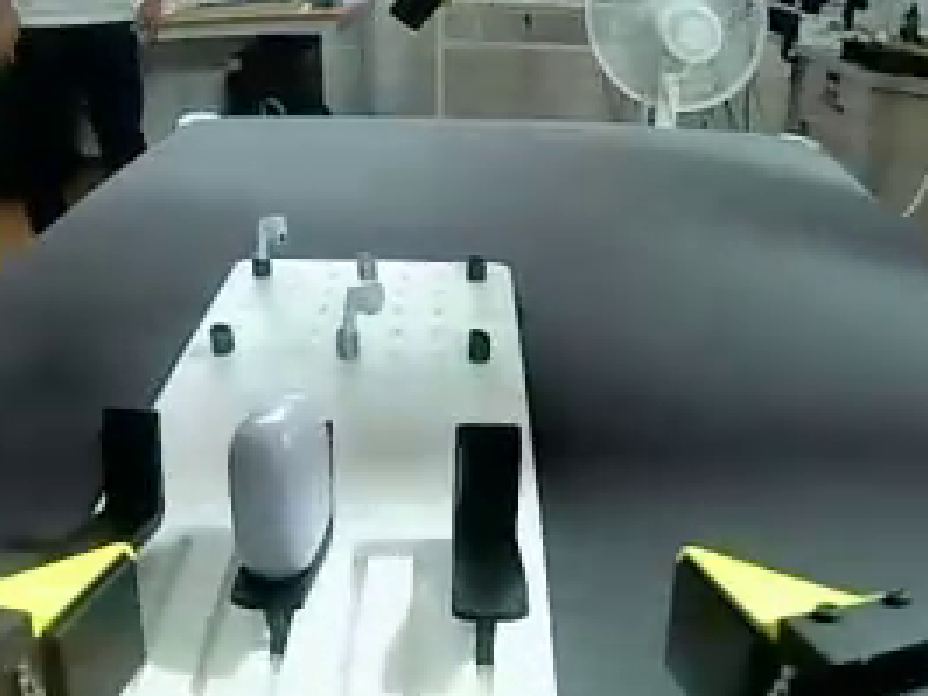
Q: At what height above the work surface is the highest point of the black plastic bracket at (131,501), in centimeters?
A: 4.2 centimeters
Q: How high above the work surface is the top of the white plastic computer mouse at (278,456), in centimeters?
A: 6.8 centimeters
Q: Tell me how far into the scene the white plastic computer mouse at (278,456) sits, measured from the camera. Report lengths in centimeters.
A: 18.8 centimeters
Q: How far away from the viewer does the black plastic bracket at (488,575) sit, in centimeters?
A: 19.1 centimeters
